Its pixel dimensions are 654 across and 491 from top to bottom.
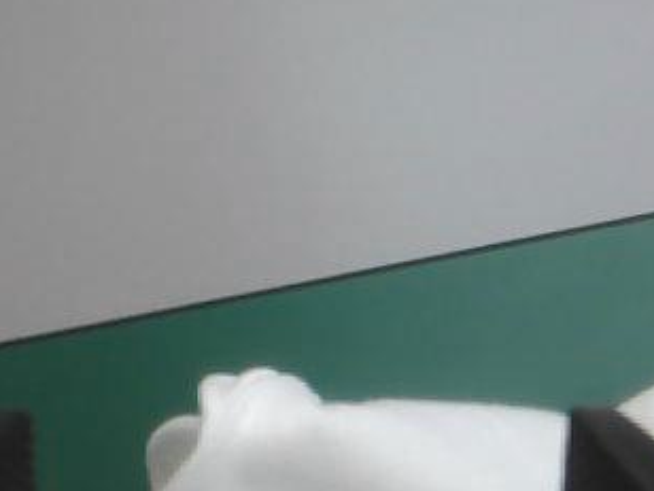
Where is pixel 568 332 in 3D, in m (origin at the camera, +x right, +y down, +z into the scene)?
(0.067, 0.024, 0.297)

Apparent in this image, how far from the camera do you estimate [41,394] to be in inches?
12.38

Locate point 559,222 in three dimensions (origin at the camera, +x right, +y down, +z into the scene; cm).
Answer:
(7.2, -0.7, 32.8)

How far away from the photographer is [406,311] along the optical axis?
311 millimetres

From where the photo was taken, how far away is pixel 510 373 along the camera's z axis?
11.42 inches

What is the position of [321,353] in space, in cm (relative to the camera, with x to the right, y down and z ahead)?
(-0.2, 3.1, 30.5)

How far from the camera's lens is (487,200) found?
0.334 meters

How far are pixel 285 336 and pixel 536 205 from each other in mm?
90

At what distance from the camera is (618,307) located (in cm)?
30.0

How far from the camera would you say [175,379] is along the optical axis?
307mm

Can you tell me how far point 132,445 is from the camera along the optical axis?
299 millimetres

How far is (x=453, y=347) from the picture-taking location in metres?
0.299

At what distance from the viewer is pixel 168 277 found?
0.334m
